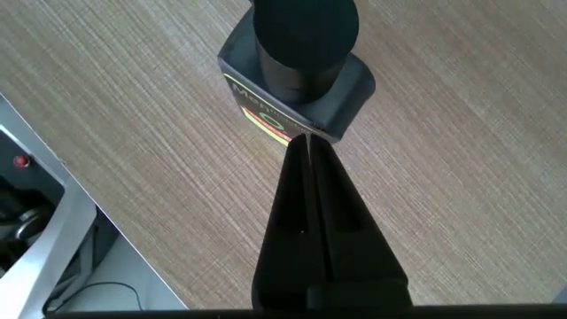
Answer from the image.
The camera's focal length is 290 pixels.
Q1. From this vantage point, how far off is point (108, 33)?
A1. About 21.2 cm

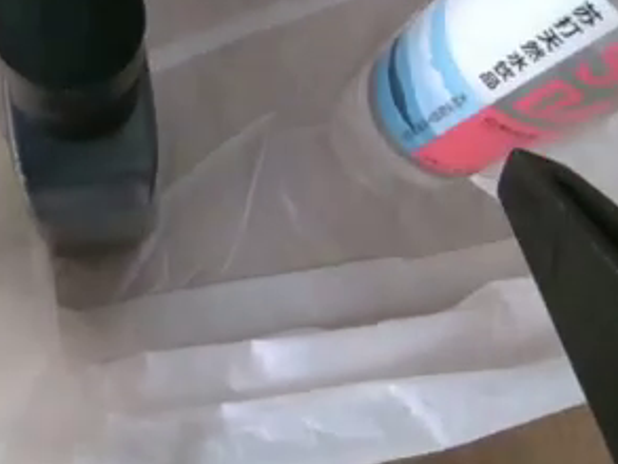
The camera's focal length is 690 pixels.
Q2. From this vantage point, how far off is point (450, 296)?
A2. About 26.7 cm

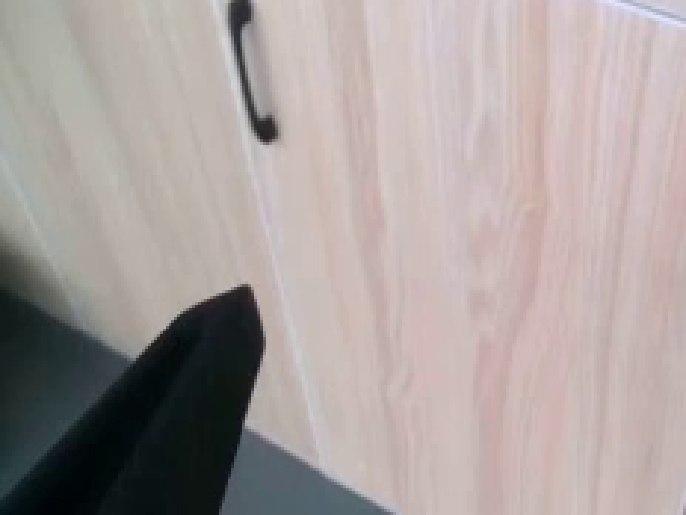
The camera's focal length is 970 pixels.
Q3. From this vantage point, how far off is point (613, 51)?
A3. About 55.2 cm

